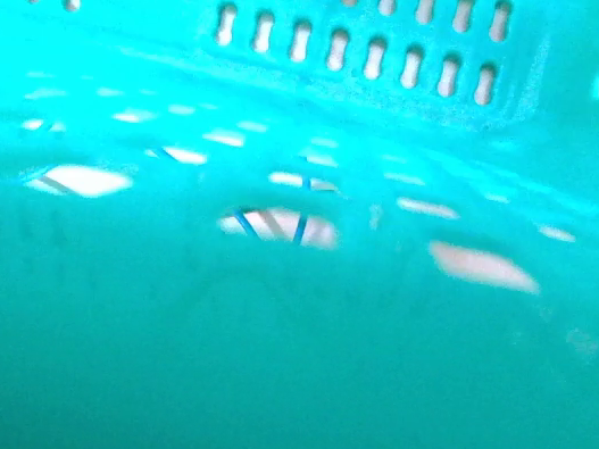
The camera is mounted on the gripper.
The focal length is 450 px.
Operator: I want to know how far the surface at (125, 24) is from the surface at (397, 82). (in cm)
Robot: 6.5 centimeters
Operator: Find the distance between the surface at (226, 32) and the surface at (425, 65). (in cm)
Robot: 4.7 centimeters
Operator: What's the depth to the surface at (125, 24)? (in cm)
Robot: 10.7 centimeters
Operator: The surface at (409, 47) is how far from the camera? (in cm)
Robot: 10.4 centimeters
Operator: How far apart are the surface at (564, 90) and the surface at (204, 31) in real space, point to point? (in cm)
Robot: 8.3 centimeters
